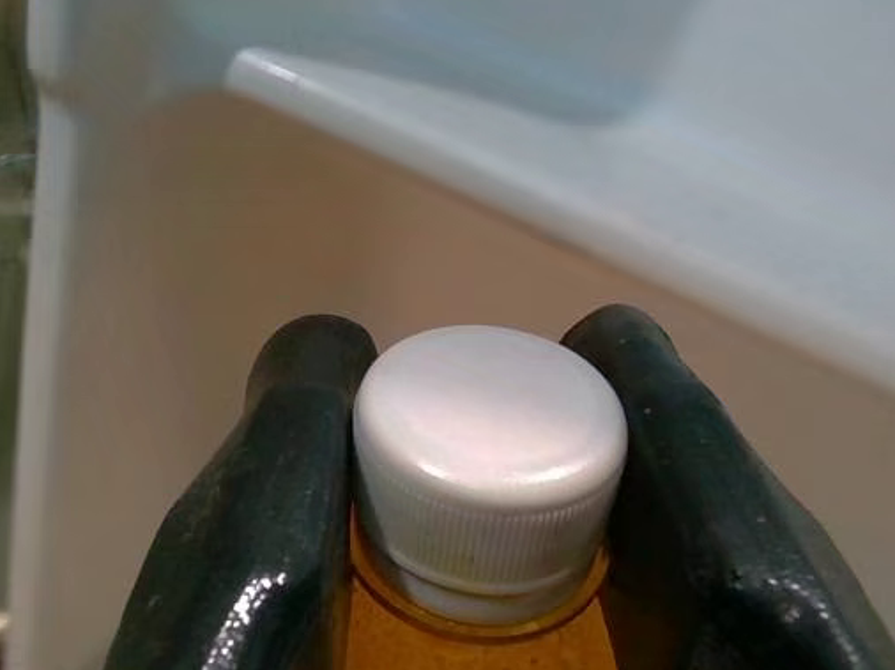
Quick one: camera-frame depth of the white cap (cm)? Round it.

around 7 centimetres

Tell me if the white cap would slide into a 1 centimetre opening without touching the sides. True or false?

false

